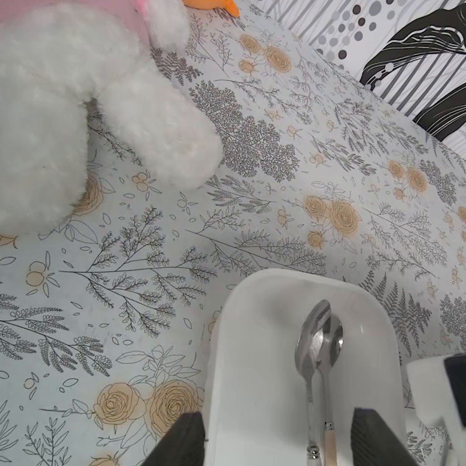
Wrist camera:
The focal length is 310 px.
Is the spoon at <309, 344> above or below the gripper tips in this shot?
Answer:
Above.
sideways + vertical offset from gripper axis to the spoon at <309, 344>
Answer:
Right by 32 mm, then down by 110 mm.
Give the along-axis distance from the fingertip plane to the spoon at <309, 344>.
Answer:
Around 149 mm.
